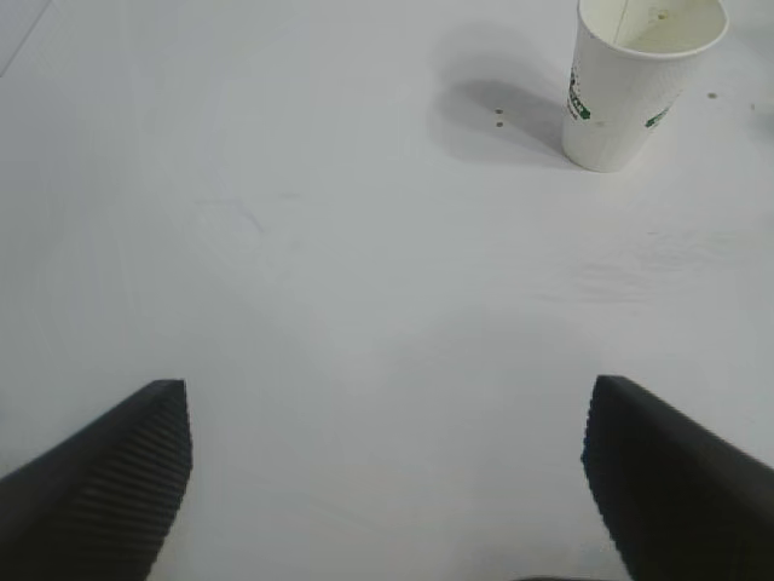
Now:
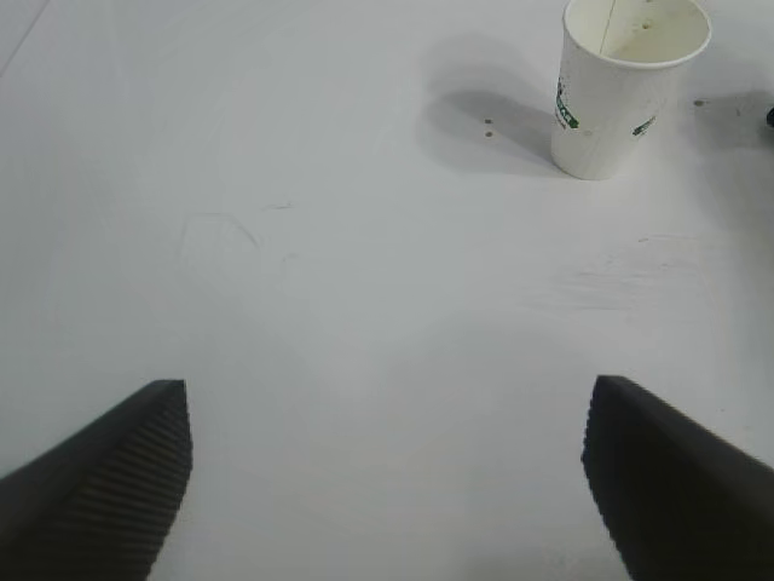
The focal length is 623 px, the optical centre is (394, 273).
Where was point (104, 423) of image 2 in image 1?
on the gripper
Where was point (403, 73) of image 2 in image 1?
[414, 62]
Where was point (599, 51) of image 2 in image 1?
[613, 41]
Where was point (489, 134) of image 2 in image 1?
[499, 125]
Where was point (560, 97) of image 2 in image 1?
[572, 87]
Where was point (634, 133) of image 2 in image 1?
[646, 125]
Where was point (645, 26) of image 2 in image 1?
[660, 16]
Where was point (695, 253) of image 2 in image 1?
[707, 248]
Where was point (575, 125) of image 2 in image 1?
[586, 116]
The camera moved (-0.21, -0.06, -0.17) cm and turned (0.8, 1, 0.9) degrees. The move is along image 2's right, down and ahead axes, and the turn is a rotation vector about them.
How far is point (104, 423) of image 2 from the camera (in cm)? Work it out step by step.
Match in image 1: it moves with the camera, so can't triangulate
Depth: about 9.7 cm
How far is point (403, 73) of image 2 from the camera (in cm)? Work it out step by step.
Match in image 1: (414, 62)
Lens distortion: small
Corrected for the turn = (414, 62) rotated by (-0.8, -1, -0.9) degrees = (400, 72)
Shift in x = 400 - 403 = -3 px, too small to triangulate
Depth: about 53.4 cm
